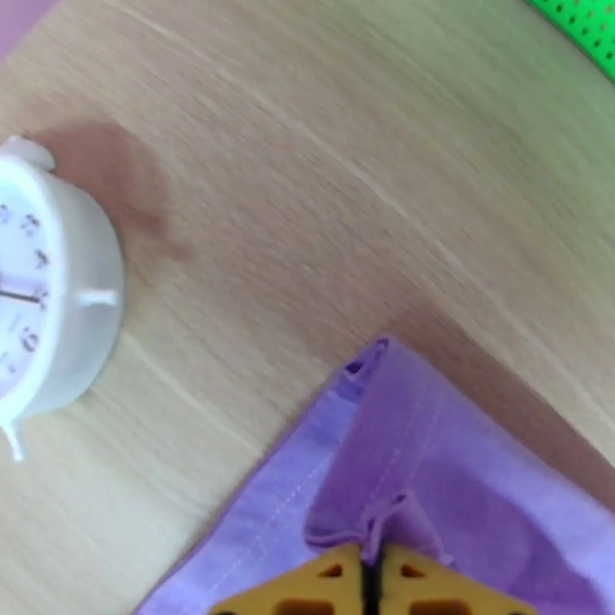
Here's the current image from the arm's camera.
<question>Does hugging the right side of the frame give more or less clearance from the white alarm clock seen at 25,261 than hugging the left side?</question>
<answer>more</answer>
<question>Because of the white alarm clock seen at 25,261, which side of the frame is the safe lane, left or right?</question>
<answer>right</answer>
